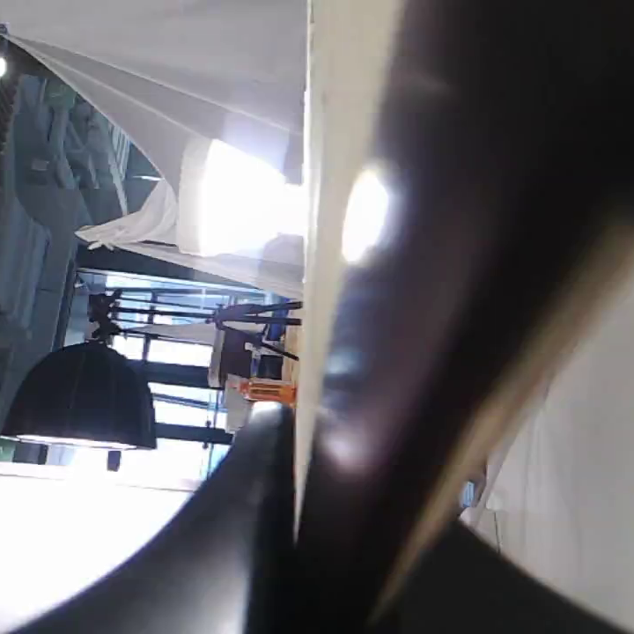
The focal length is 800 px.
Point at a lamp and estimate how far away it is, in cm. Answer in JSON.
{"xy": [84, 397], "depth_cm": 422.7}
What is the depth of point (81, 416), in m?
4.16
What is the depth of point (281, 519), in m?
0.08
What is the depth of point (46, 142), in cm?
614.0
